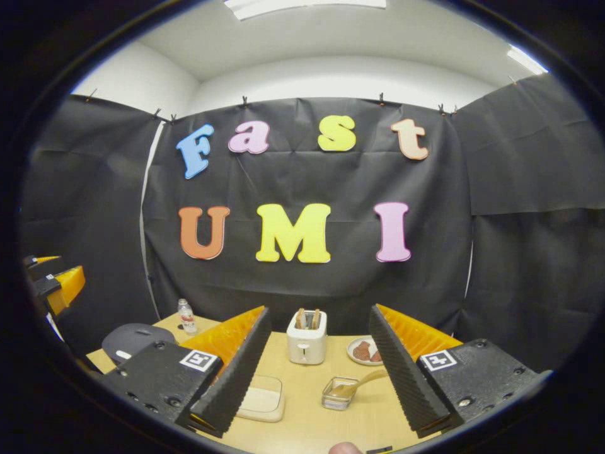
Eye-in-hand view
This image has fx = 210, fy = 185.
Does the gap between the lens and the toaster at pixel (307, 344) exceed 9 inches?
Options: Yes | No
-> Yes
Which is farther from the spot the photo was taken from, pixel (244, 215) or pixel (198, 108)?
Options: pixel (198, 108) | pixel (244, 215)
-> pixel (198, 108)
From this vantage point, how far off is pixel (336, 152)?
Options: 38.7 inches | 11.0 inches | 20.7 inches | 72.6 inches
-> 38.7 inches
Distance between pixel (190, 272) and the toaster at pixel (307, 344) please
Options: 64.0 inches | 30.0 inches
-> 30.0 inches
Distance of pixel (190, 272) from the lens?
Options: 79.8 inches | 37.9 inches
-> 37.9 inches
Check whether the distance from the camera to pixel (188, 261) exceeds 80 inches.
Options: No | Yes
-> No
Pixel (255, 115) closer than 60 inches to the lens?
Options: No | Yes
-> Yes
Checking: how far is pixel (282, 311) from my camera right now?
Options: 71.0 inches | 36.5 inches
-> 36.5 inches
